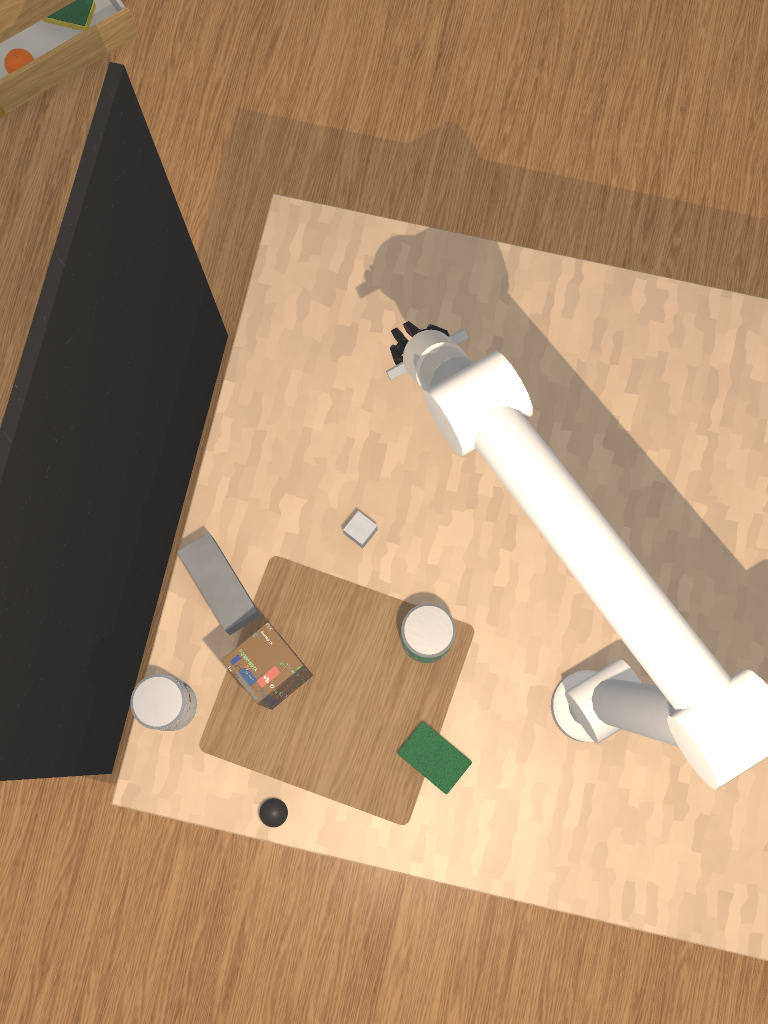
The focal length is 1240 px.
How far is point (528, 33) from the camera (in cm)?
286.1
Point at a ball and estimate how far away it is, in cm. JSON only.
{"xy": [273, 812], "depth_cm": 170.0}
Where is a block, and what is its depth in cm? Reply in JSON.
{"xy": [219, 583], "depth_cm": 174.0}
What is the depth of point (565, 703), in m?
1.73
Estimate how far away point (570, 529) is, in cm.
116.3
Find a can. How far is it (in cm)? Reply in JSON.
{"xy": [427, 633], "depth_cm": 167.3}
